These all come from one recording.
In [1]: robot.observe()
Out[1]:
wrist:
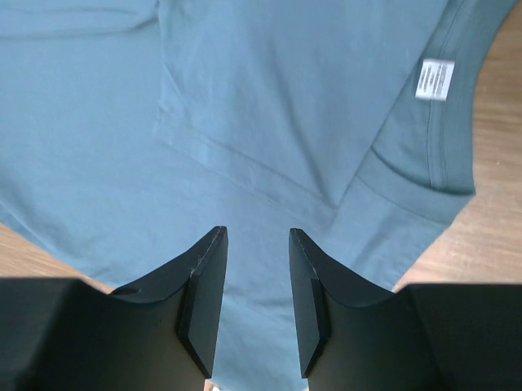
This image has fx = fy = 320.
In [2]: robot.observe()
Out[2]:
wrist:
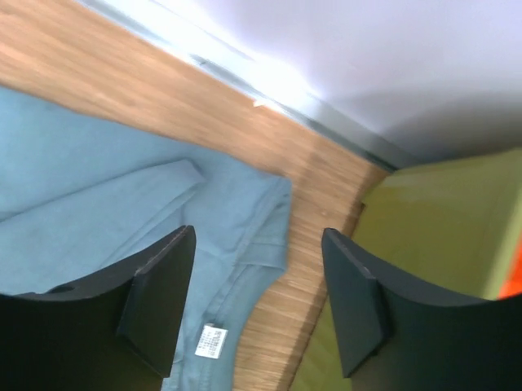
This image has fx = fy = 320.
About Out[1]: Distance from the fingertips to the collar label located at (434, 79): 18.3 centimetres.
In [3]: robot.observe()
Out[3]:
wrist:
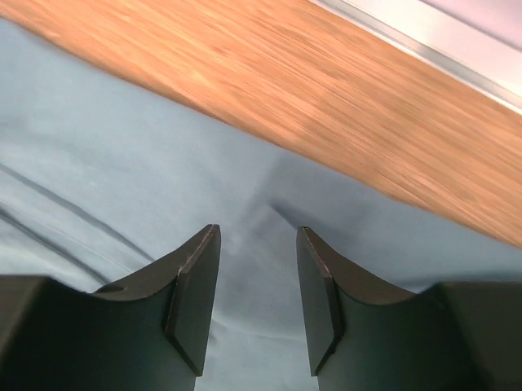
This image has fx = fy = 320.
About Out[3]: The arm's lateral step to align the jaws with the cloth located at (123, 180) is 8.9 centimetres to the left.
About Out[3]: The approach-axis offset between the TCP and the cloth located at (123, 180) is 6.0 centimetres.
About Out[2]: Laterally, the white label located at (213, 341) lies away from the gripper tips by 3.9 centimetres to the left.
